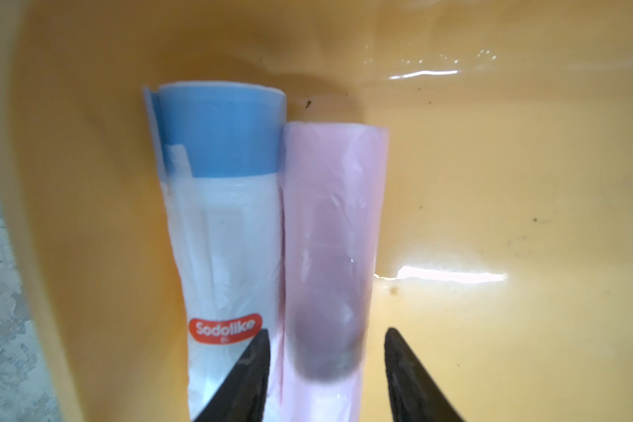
Prompt: Please state the horizontal and vertical adjustment that aligns the gripper's axis with the pink roll at (x=331, y=212).
Response: right by 0.1 cm, then up by 4.4 cm

Prompt: Operator check: the white roll at (x=223, y=232) left or right of TCP?
Response: left

Prompt: If we only count the gripper's forward direction, how far is the white roll at (x=223, y=232) from the fingertips?
Response: 1.3 cm

Prompt: What's the range from the camera to the pink roll at (x=331, y=212)?
Response: 8.8 cm

Prompt: State the up/down offset of the white roll at (x=223, y=232) from the gripper's pointing line in the gripper's own frame.
Response: up by 3.7 cm

